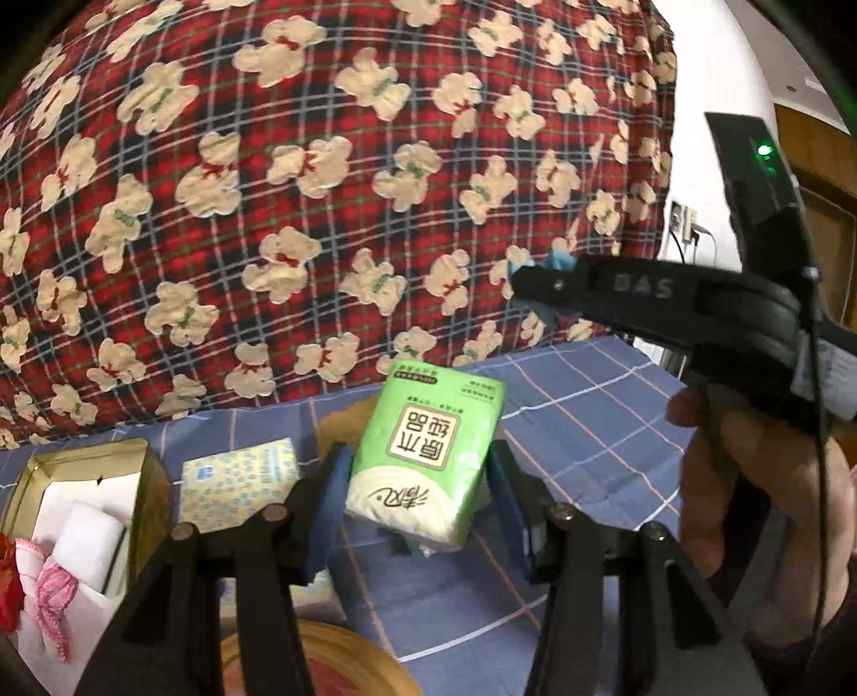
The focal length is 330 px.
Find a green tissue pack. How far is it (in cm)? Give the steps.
Pixel: (427, 438)
Opposite edges: (362, 436), (483, 469)
Apparent size = sqrt((483 - 362)^2 + (469 - 436)^2) = 125 px
Physical size: about 4.6 cm
Depth = focal length * physical size / apparent size = 330 * 4.6 / 125 = 12.1 cm
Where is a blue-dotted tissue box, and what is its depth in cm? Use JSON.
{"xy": [227, 486], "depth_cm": 17.8}
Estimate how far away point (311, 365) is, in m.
0.354
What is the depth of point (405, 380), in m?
0.131
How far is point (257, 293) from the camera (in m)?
0.277
